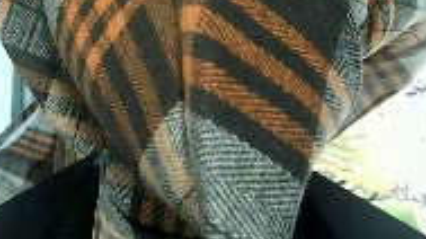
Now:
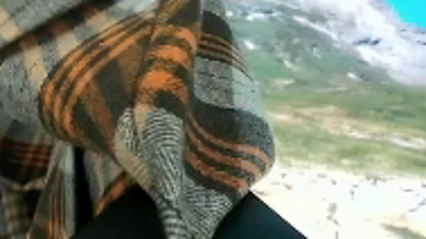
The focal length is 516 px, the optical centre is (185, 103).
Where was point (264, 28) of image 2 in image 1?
out of view
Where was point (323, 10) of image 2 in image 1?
out of view
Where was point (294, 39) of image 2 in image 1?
out of view
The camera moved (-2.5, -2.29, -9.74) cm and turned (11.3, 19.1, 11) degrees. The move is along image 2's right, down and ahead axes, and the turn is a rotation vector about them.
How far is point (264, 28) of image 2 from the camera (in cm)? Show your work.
In image 1: out of view, so can't triangulate
Depth ≈ 62.4 cm
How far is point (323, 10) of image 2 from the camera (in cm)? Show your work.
In image 1: out of view, so can't triangulate
Depth ≈ 63.0 cm
